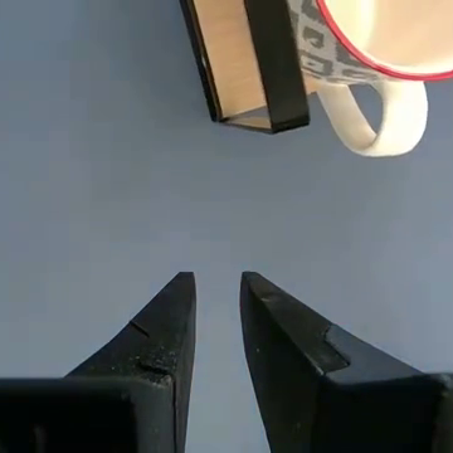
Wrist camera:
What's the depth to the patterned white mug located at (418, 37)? 0.133m
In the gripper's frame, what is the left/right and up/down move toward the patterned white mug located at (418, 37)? right: 0.065m; up: 0.067m
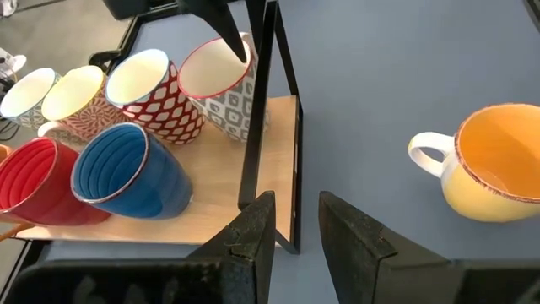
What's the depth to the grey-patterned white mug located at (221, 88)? 0.274m
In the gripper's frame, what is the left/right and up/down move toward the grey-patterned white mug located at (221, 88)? left: 0.062m; up: 0.024m
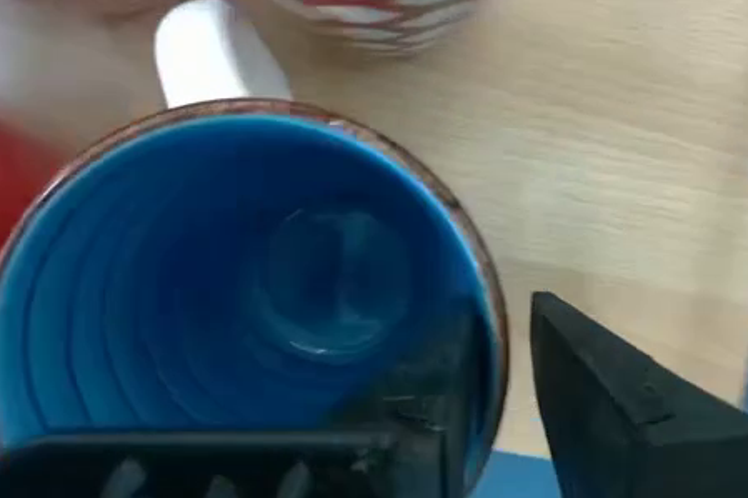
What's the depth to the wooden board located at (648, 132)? 0.196m
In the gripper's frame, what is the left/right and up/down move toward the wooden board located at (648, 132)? right: 0.060m; up: 0.019m
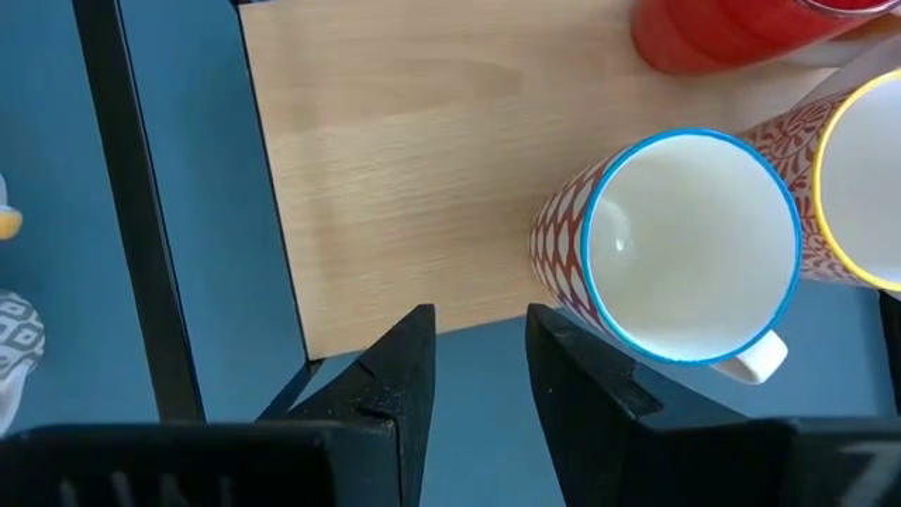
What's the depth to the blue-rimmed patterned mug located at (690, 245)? 0.192m
